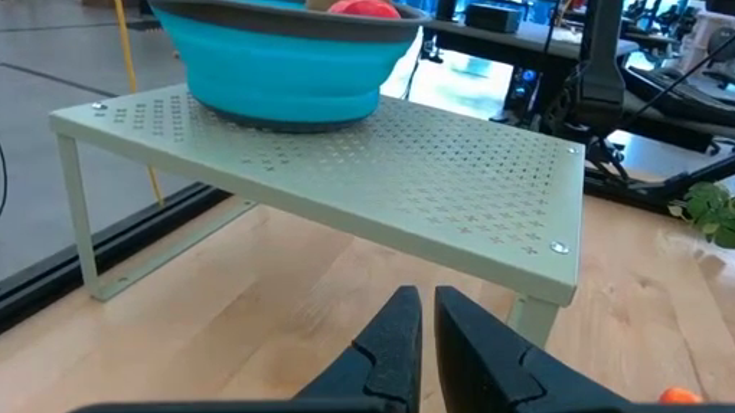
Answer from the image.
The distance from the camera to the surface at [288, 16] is 25.2 cm.
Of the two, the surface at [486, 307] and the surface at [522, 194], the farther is the surface at [486, 307].
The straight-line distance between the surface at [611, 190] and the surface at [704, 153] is 45.9 cm.
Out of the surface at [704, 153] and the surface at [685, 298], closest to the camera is the surface at [685, 298].
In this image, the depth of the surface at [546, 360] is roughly 6.8 cm.
